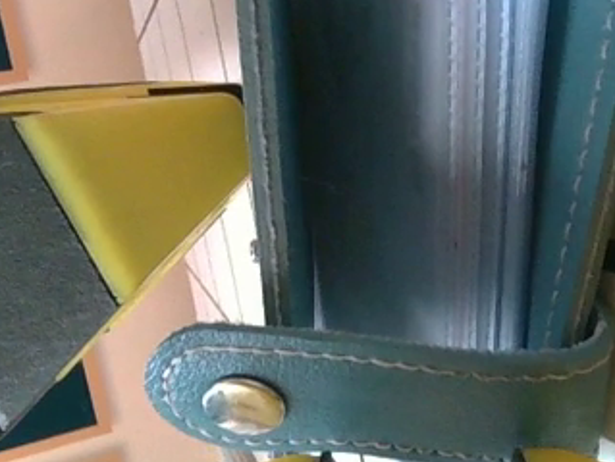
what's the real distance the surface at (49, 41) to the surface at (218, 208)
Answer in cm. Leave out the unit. 64.0
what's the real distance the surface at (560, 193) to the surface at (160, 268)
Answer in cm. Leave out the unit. 8.2
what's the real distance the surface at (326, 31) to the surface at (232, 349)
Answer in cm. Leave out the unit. 4.4
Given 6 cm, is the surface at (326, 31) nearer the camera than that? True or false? False
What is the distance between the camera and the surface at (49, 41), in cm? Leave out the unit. 72.5
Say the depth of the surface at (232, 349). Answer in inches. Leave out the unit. 3.5
